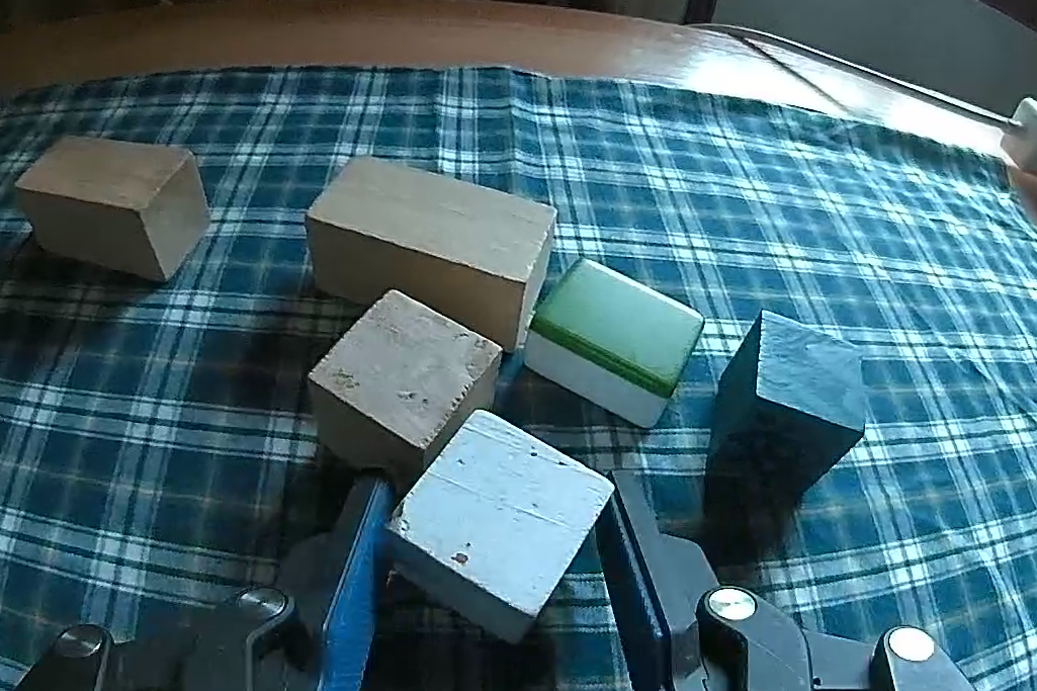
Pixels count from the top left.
If a zoomed-in crop is centered on the long plain wooden block at (430,242) and I want it on the dark teal block at (783,420) instead, which way do I slide the crop, left or right?
A) left B) right
B)
If I stand where the camera is, which way do I move my hand to go from the speckled pale wooden cube at (406,379) to the dark teal block at (783,420), right or left?
A) right B) left
A)
If the arms must not cross, with one working from the image's left and the other from its right, which object goes to the left arm, the speckled pale wooden cube at (406,379) or the green-topped white block at (613,338)?
A) the green-topped white block B) the speckled pale wooden cube
B)
After turning this image a quarter turn counterclockwise, is the green-topped white block at (613,338) above or below the long plain wooden block at (430,242)?
A) below B) above
B)
